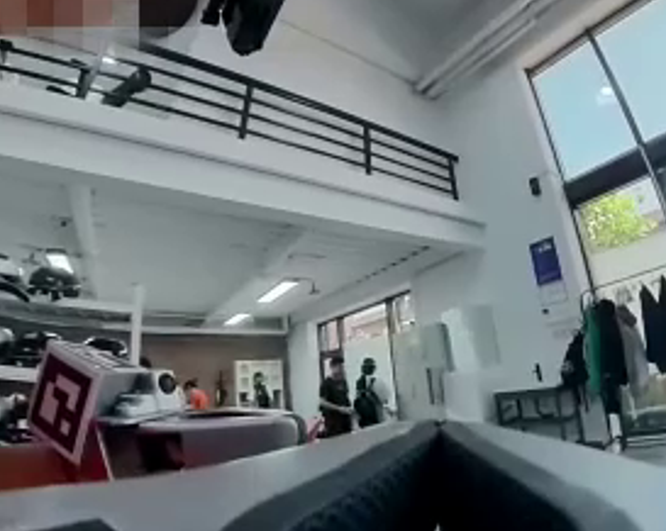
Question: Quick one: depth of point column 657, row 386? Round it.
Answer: Approx. 95 in

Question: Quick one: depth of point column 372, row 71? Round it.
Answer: Approx. 167 in

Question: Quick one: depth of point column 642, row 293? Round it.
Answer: Approx. 97 in

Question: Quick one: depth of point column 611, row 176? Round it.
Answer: Approx. 113 in

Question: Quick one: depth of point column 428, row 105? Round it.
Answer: Approx. 180 in

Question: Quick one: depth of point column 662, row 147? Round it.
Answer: Approx. 96 in

